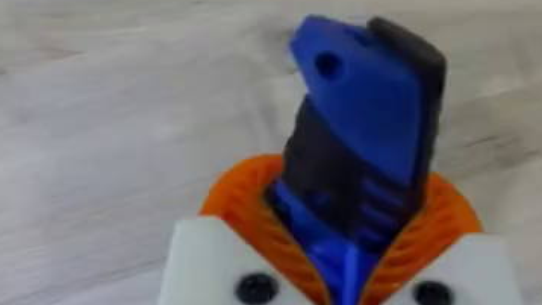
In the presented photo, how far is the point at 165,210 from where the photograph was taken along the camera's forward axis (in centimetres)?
34.8

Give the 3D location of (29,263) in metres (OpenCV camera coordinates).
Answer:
(-0.144, 0.066, 0.353)

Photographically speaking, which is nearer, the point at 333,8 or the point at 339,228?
the point at 339,228

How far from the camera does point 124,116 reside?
0.349 m

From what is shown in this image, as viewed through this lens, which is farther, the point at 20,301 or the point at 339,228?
the point at 20,301

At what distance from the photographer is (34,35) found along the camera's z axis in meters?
0.352

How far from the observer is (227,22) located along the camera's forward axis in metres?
0.345

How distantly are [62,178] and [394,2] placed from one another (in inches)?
9.03

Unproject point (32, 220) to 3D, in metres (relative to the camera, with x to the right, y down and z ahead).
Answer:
(-0.142, 0.041, 0.353)

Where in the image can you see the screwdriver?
[353,169]

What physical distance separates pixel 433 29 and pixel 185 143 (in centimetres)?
16.9

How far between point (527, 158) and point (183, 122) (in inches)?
8.50

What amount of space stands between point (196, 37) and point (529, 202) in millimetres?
232

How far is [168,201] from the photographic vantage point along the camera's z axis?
0.348 metres

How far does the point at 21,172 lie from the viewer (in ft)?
1.159

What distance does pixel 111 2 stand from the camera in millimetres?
349

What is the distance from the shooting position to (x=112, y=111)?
35.0cm
